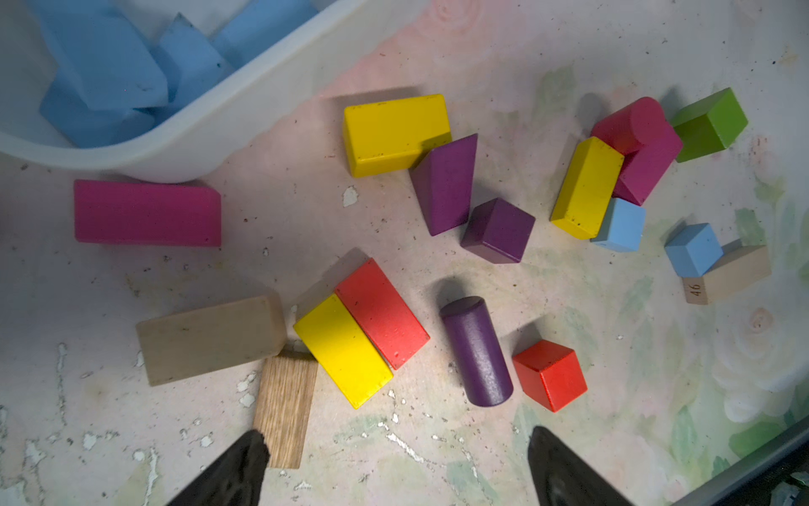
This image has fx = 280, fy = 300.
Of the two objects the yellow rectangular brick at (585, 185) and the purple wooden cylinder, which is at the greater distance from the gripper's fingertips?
the yellow rectangular brick
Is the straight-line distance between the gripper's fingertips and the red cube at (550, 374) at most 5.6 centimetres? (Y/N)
N
